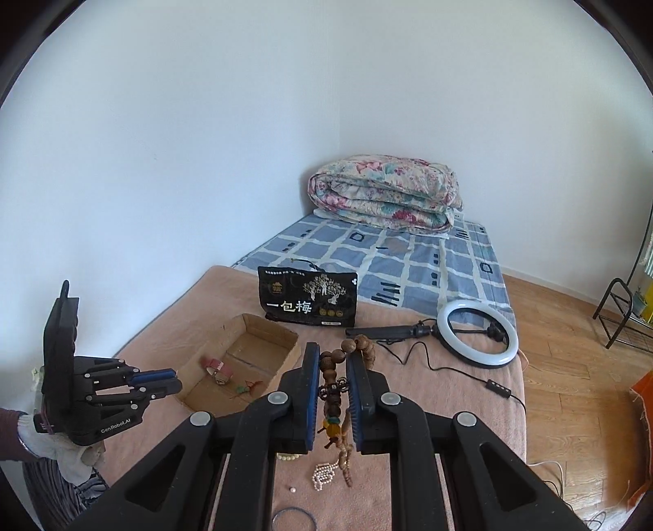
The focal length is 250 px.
Say which is more distant from the camera: the spot at pixel <247, 155> or the spot at pixel <392, 204>. -> The spot at pixel <392, 204>.
From this vantage point, how far off is the spot at pixel <354, 168> in m? -> ~1.080 m.
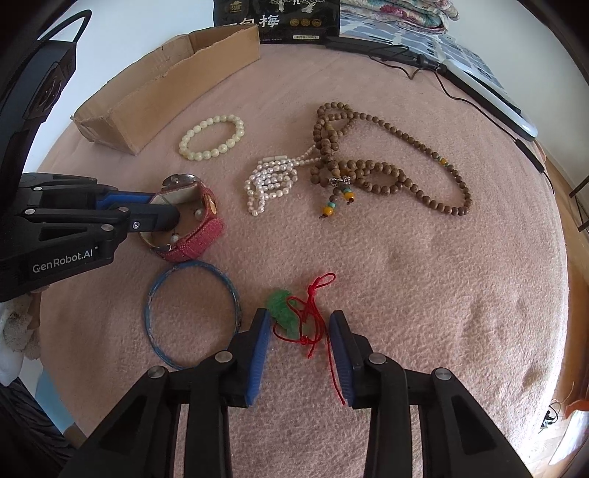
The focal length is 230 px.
Say which is more distant from the camera: the spot at pixel <285, 431> or the spot at pixel <387, 170>. -> The spot at pixel <387, 170>.
From this vantage point, how far off is the spot at pixel <145, 95> in m? -> ~0.137 m.
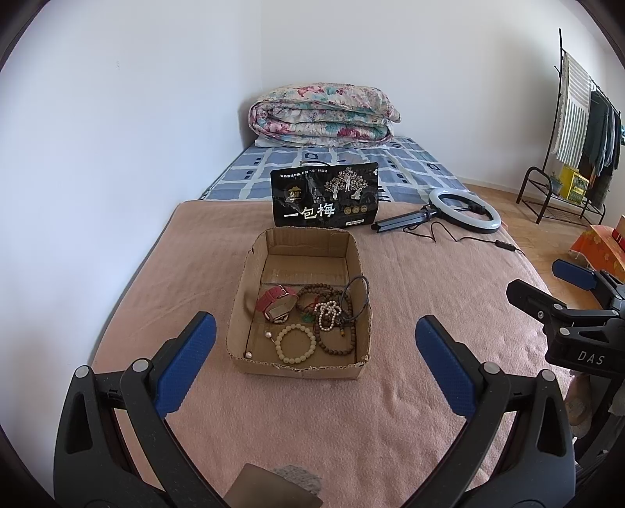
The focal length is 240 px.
Say which is more distant from the camera: the spot at pixel <185, 98> or the spot at pixel <236, 333>. -> The spot at pixel <185, 98>.
From this vantage point, how far off is the spot at pixel <291, 123> in m? -> ~1.049 m.
